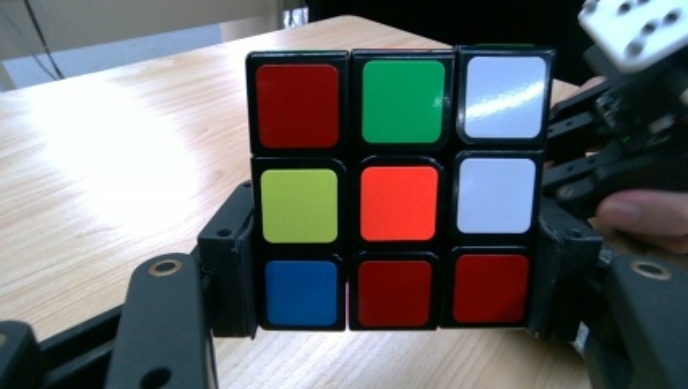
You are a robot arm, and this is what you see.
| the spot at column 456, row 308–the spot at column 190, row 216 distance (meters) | 0.195 |
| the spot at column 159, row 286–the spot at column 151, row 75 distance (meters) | 0.398 |
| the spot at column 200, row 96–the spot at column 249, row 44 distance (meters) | 0.162 |
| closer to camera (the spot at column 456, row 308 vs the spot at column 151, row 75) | spot at column 456, row 308 |
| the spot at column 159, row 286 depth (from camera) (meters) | 0.065 |
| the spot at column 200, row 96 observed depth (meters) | 0.358 |
